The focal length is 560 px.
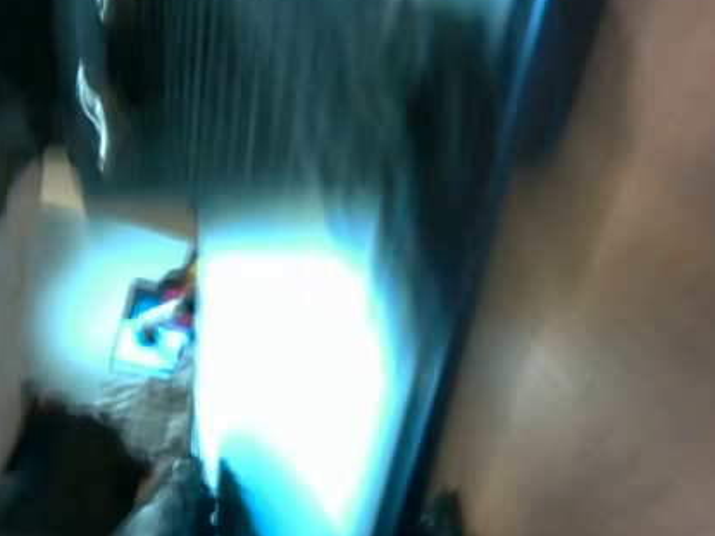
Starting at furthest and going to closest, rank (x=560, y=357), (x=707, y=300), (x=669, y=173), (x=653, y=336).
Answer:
(x=560, y=357) → (x=669, y=173) → (x=653, y=336) → (x=707, y=300)

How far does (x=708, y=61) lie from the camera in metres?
0.46

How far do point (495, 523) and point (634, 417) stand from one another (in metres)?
0.18

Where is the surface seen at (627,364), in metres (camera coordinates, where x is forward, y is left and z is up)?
(0.444, -0.201, -0.073)

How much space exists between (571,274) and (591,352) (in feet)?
0.27

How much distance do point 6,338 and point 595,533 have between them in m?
0.41

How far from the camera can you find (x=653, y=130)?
1.614ft

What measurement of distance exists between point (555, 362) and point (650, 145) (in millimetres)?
197

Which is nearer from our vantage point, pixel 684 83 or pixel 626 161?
pixel 684 83

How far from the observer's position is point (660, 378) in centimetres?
41.4

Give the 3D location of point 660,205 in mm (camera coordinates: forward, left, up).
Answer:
(460, -231, 47)

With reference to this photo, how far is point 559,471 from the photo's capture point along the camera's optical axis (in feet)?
1.55

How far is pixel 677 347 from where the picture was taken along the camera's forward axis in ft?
1.34

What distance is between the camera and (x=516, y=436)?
53.3cm

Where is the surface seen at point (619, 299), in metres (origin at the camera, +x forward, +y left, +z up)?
(0.470, -0.206, -0.025)

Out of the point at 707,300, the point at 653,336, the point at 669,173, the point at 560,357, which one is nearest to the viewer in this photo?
the point at 707,300

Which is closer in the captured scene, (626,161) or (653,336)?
(653,336)

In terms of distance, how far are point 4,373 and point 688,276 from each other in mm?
436

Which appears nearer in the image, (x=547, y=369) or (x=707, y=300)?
(x=707, y=300)

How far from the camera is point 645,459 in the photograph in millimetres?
406

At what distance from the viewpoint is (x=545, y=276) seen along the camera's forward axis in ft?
1.84

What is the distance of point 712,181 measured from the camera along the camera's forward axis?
1.396ft

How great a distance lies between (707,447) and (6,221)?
1.345ft
